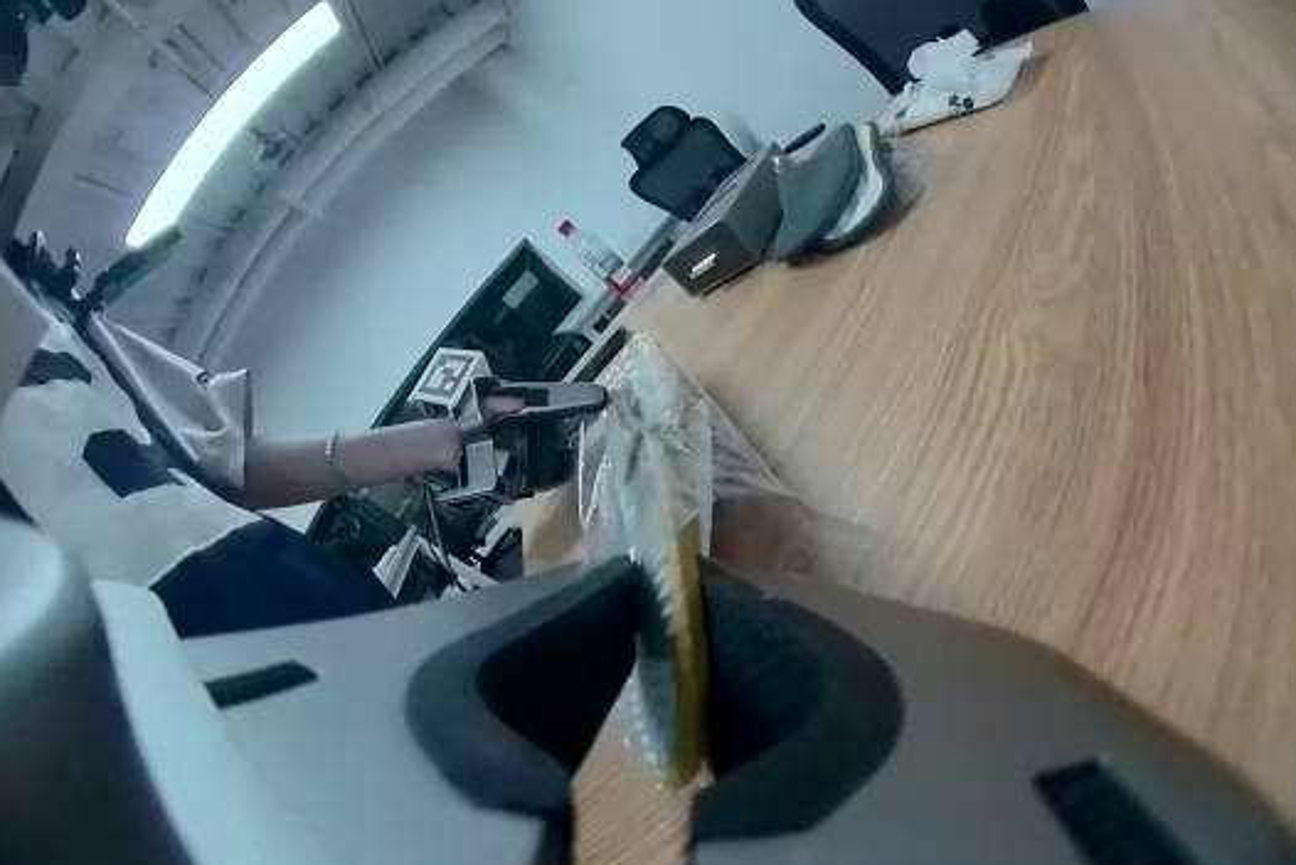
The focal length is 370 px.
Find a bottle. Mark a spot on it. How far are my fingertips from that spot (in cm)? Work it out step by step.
Where the fingertips would meet: at (634, 558), depth ≈ 10.7 cm
Bottle: at (602, 262), depth ≈ 75.7 cm
Forward = object depth - fingertip depth = 75.7 - 10.7 = 65.0 cm
Right of the fingertips ≈ -10.8 cm
Down from the fingertips ≈ -30.7 cm
Total distance = √(forward² + right² + down²) = √(65.0² + (-10.8)² + (-30.7)²) = 72.7 cm
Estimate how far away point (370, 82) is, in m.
1.48
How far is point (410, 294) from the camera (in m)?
2.38
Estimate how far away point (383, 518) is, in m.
2.44
